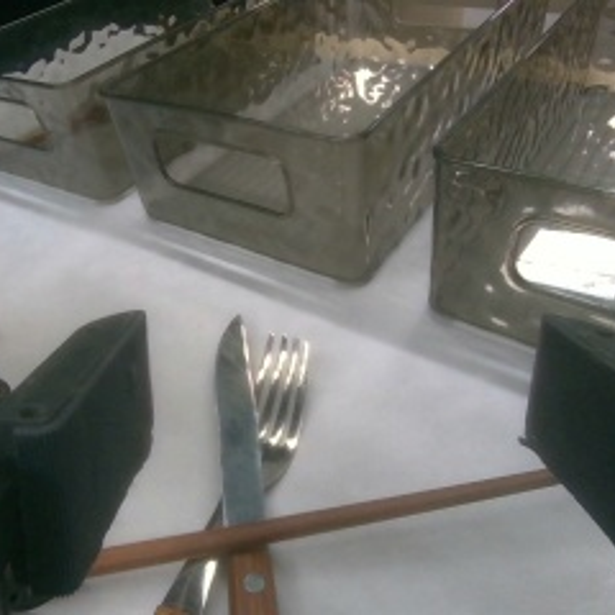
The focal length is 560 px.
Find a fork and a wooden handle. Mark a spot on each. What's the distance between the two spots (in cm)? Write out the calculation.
Fork: pixel (283, 367), depth ≈ 23.4 cm
Wooden handle: pixel (249, 585), depth ≈ 16.2 cm
Gap across the image ≈ 5.7 cm
Depth gap = 23.4 - 16.2 = 7.2 cm
Distance = sqrt(gap across the image^2 + depth gap^2) = sqrt(5.7^2 + 7.2^2) = 9.2 cm
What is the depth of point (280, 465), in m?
0.20
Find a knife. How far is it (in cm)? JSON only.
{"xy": [247, 488], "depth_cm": 18.8}
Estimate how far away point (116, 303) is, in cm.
28.0
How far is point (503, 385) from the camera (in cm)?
21.6
